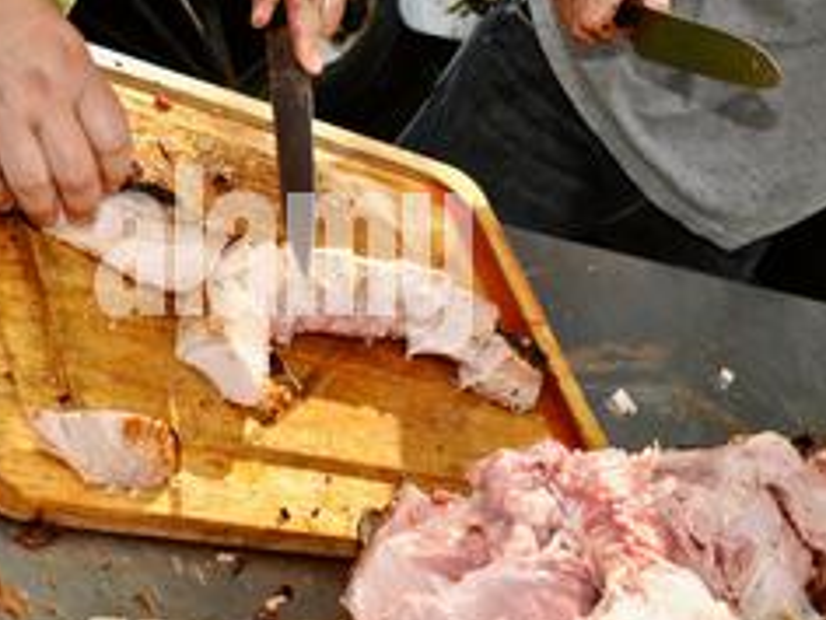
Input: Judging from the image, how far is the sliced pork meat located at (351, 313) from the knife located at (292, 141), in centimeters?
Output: About 11.7cm apart.
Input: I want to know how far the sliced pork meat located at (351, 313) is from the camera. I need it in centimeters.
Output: Roughly 136.1cm.
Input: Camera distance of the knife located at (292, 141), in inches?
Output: Depth: 54.5in.
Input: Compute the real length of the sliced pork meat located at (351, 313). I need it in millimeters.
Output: Approximately 211mm.
